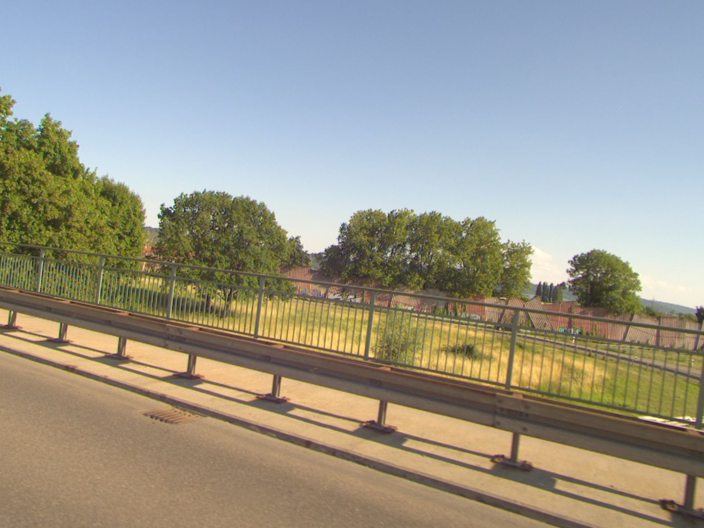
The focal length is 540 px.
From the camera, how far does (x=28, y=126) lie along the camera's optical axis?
2597 cm

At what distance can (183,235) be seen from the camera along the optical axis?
61088 mm

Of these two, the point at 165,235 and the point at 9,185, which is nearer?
the point at 9,185

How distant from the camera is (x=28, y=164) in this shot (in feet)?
71.0

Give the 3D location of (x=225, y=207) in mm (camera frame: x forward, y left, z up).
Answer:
(63915, 15781, 6489)

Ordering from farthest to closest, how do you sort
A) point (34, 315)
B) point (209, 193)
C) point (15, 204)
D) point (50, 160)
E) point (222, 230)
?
1. point (222, 230)
2. point (209, 193)
3. point (50, 160)
4. point (15, 204)
5. point (34, 315)

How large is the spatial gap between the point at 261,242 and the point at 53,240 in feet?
142

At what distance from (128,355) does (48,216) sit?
1671cm

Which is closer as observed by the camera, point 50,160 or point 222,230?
point 50,160

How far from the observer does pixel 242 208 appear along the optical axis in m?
62.6

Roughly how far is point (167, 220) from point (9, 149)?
39.9 meters

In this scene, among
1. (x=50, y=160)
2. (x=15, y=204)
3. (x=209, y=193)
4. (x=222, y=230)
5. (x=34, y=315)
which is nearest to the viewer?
(x=34, y=315)

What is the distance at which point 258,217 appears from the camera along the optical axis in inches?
2596

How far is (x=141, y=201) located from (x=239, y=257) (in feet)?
41.8

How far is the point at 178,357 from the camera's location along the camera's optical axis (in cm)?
794

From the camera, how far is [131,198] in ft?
194

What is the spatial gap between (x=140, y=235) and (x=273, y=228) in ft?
55.1

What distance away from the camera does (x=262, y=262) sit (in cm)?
6165

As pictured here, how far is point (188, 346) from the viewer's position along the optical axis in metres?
6.44

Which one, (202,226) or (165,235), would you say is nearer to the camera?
(165,235)

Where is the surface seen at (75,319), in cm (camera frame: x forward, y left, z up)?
(738, 405, -76)

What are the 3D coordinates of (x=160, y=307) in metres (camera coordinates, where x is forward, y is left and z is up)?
(11.48, 4.30, -0.93)

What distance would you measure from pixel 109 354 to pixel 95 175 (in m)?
54.0
